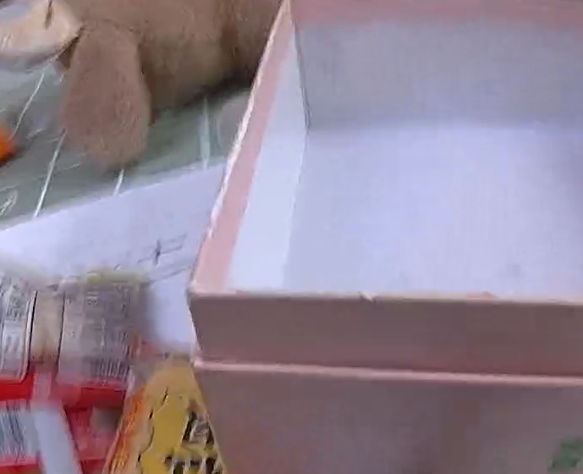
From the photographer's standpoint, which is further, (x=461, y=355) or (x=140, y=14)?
(x=140, y=14)

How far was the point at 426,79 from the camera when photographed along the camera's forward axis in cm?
28.2

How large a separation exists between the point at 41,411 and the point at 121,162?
0.18 metres

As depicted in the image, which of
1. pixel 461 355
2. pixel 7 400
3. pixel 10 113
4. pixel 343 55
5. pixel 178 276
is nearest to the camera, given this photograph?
pixel 461 355

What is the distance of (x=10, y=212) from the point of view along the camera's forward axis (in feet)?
1.07

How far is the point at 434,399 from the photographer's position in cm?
11.3

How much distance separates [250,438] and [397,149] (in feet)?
0.61

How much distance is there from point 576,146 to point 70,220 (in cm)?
24.6

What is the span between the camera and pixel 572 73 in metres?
0.27

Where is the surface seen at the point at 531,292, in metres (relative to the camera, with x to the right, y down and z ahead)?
(0.082, 0.016, 0.205)

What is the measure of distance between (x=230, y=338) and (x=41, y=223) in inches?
8.97

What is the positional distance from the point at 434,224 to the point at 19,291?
15.6cm

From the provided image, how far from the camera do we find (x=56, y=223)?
1.002 ft

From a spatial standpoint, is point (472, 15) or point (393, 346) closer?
point (393, 346)

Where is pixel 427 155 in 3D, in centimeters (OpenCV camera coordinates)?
(6.1, -3.8, 27.8)

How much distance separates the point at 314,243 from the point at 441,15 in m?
0.12

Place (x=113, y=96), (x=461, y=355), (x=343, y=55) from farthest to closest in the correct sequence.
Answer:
(x=113, y=96) > (x=343, y=55) > (x=461, y=355)

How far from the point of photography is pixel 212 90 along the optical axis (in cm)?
38.8

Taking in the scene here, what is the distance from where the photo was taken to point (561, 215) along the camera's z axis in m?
0.23

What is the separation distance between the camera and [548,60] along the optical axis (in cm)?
26.5

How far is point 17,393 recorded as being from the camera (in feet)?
0.59

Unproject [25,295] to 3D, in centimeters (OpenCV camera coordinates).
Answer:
(-9.2, 1.9, 20.7)

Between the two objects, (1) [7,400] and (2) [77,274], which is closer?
(1) [7,400]
